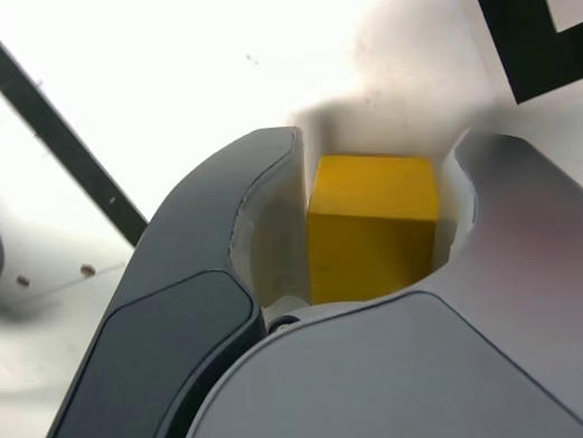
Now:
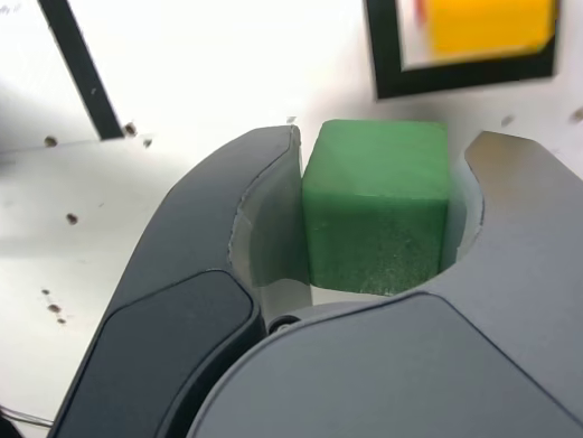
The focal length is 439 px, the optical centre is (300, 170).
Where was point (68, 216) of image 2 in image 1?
hidden
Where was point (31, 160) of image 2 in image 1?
[76, 296]
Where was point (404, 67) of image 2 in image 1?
[556, 33]
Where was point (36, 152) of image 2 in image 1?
[77, 286]
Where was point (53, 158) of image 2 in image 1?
[98, 289]
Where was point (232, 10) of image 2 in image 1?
[252, 35]
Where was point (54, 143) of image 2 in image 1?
[92, 272]
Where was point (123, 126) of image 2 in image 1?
hidden
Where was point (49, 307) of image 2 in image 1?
out of view
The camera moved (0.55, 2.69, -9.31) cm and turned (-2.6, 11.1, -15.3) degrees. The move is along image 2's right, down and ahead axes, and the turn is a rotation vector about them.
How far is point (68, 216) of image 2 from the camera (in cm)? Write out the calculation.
In image 1: hidden, so can't triangulate
Estimated depth ≈ 34.2 cm
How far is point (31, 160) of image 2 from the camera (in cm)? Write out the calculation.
In image 1: (76, 296)
Lens distortion: small
With the camera's turn undone = (76, 296) rotated by (2.6, -11.1, 15.3) degrees = (-68, 207)
Disparity in x = -68 − 31 = -99 px
Pixels from centre = -68 − 300 = -368 px
Depth = (focal length × move right − pixels from centre × move ahead) / disparity = (439 × 0.55 − (-368) × (-9.31)) / (-99) = (241.45 − 3426.08) / (-99) = -3184.63 / (-99) = 32.2 cm
